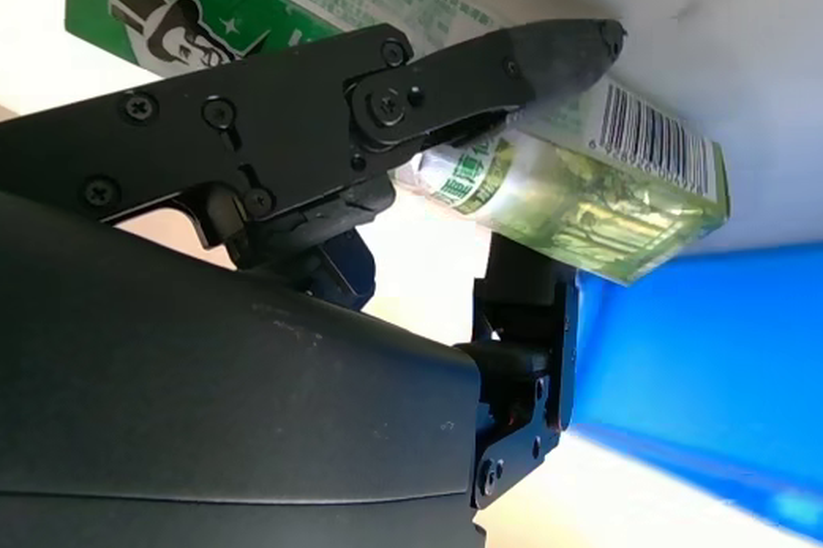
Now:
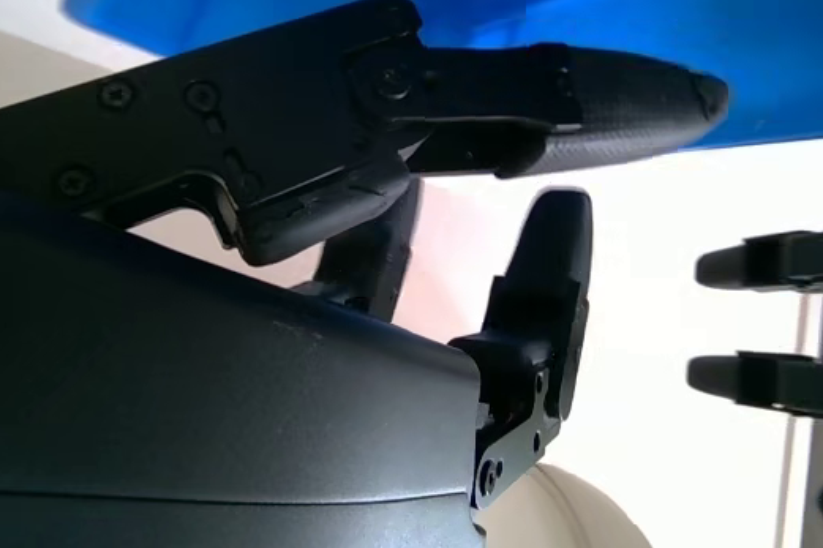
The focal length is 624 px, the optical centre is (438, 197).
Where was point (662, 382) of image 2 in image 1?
out of view
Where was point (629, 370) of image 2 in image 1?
out of view
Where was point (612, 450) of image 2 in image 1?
out of view
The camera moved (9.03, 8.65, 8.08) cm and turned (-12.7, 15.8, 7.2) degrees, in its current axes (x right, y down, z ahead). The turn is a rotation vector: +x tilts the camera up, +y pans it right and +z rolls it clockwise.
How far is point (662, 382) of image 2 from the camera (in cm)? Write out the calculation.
In image 1: out of view, so can't triangulate
Estimated depth ~ 59.7 cm
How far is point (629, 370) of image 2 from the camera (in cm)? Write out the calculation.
In image 1: out of view, so can't triangulate
Estimated depth ~ 58.5 cm
